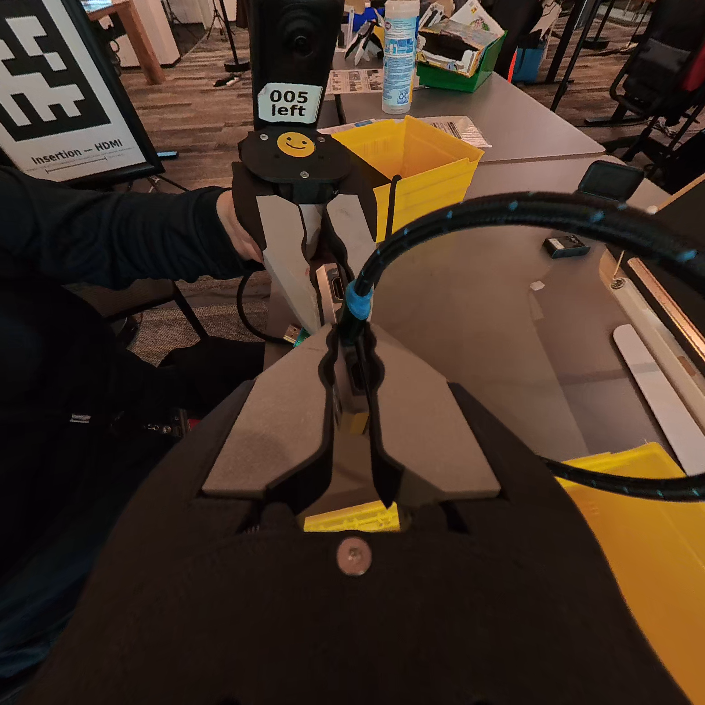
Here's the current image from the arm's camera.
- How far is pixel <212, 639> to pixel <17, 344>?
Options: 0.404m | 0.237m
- 0.404m
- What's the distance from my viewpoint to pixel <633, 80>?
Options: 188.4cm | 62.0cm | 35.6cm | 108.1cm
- 188.4cm
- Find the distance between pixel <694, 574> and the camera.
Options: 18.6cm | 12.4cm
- 18.6cm
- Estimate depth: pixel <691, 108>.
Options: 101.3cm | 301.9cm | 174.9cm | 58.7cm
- 174.9cm
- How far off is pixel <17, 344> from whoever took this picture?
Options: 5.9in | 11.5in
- 11.5in
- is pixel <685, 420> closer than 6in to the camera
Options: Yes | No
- No
